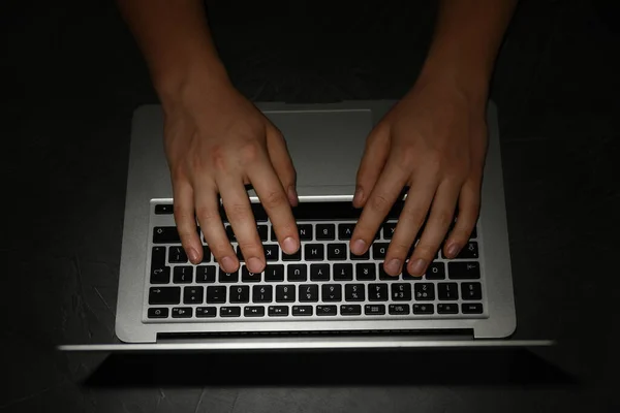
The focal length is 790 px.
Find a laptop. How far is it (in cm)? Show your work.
Position in the image: (320, 262)
Edges: (122, 254), (506, 266)
Size in the image = √((506 - 122)² + (266 - 254)²) = 384 px
Actual size ≈ 31.4 cm
Distance from the camera = focal length × actual size / size in the image = 790 × 31.4 / 384 = 64.6 cm
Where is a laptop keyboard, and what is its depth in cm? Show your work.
Position in the image: (307, 276)
Edges: (149, 273), (481, 279)
Size in the image = √((481 - 149)² + (279 - 273)²) = 332 px
Actual size ≈ 27.1 cm
Distance from the camera = focal length × actual size / size in the image = 790 × 27.1 / 332 = 64.5 cm
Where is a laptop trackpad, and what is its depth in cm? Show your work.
Position in the image: (324, 147)
Edges: (293, 110), (354, 184)
Size in the image = √((354 - 293)² + (184 - 110)²) = 96 px
Actual size ≈ 8.4 cm
Distance from the camera = focal length × actual size / size in the image = 790 × 8.4 / 96 = 69.1 cm
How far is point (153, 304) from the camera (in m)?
0.648
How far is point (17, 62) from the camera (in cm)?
73.6
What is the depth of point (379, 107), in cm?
70.7
